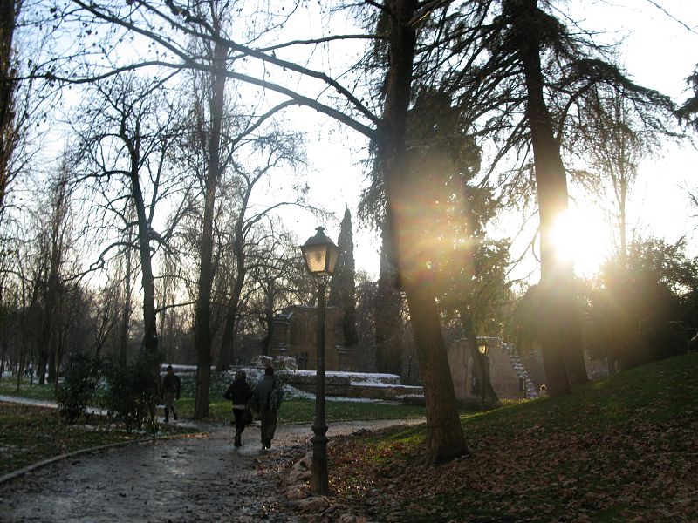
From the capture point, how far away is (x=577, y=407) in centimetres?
1091

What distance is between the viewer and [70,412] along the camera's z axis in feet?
53.3

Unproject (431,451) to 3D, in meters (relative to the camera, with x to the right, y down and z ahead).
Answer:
(1.25, 2.90, 9.16)

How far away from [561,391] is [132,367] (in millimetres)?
10319

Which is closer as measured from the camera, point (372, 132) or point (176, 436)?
point (372, 132)

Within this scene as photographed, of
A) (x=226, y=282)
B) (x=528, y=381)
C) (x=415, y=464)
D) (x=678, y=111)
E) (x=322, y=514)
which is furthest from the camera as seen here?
(x=528, y=381)

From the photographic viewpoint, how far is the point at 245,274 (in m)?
31.4

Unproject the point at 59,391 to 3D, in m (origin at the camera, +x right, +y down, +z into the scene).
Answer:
(-7.83, 3.53, 16.31)

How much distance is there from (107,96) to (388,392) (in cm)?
3114

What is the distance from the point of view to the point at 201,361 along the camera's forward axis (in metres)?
20.2

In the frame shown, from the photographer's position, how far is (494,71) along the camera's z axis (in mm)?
13164

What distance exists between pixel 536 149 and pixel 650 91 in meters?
2.51

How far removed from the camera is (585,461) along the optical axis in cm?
776

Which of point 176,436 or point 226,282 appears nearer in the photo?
point 176,436

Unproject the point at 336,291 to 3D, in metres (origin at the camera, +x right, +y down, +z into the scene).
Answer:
(-0.96, 2.29, 45.94)

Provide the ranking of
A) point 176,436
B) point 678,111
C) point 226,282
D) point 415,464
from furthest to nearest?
point 226,282 > point 176,436 > point 678,111 > point 415,464

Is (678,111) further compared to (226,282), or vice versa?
(226,282)

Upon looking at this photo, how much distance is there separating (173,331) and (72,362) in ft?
213

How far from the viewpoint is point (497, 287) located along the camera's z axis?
1477cm

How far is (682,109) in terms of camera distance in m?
12.9

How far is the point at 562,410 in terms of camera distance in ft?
36.2

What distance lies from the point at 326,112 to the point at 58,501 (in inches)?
254

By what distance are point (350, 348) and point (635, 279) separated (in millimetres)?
34411
